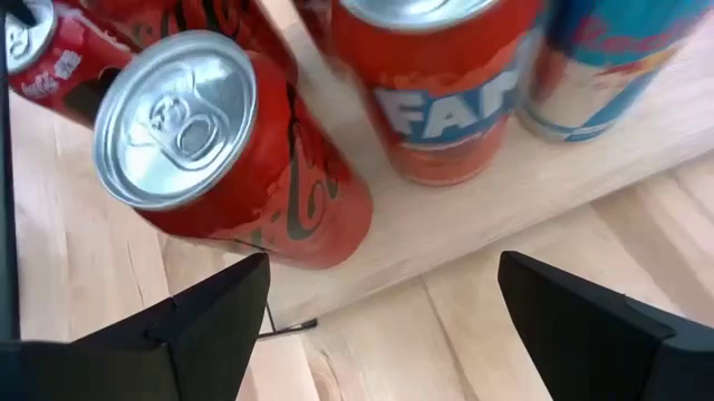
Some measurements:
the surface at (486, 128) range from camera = 13.9 cm
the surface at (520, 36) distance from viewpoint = 10.0 cm
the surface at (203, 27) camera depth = 16.2 cm
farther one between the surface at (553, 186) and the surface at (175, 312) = the surface at (553, 186)
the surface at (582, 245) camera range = 21.4 cm
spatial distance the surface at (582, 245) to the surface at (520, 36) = 16.3 cm
